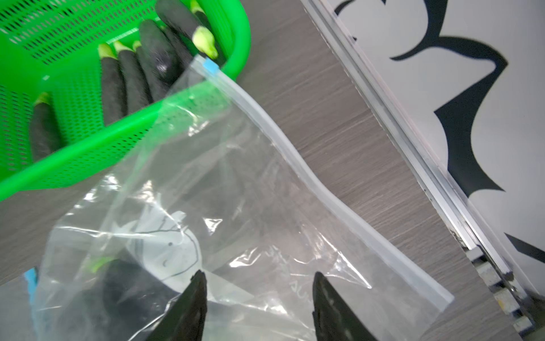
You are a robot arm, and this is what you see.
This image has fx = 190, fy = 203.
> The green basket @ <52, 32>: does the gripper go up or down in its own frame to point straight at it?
up
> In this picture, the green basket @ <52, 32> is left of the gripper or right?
left
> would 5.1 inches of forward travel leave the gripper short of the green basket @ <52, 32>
yes
